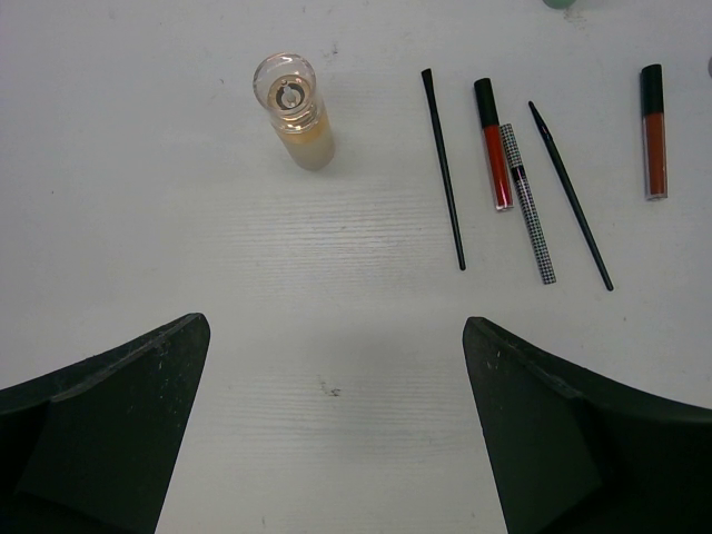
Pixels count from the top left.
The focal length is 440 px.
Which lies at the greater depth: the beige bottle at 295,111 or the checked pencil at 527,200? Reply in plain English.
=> It would be the checked pencil.
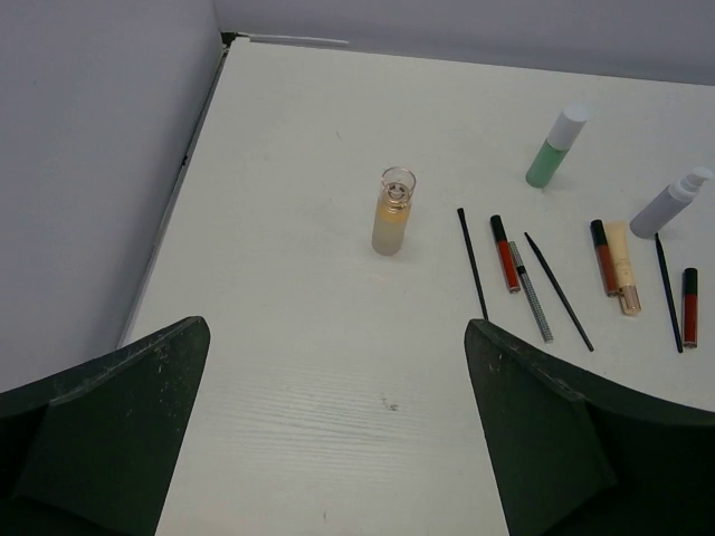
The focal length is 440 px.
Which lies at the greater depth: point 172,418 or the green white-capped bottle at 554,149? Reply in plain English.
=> It would be the green white-capped bottle at 554,149.
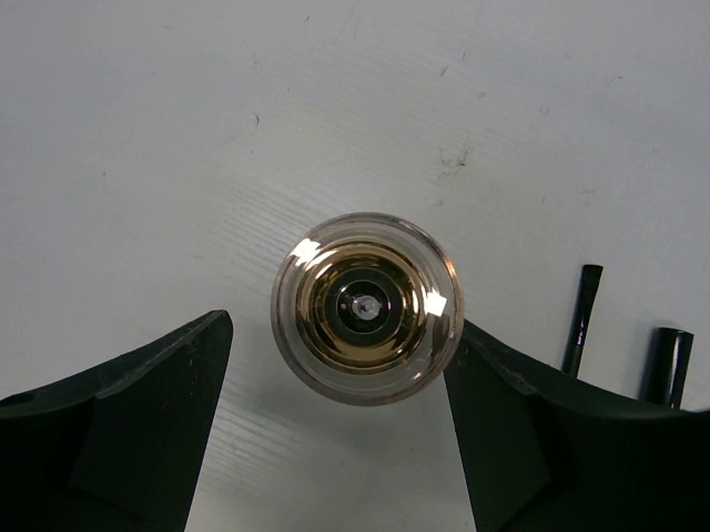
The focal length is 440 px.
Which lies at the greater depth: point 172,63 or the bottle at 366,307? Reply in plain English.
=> It would be point 172,63.
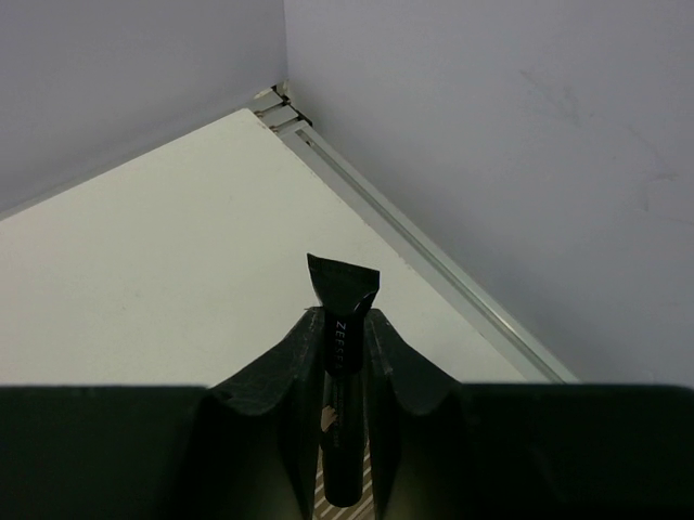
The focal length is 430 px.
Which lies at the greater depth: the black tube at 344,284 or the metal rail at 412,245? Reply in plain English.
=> It would be the metal rail.
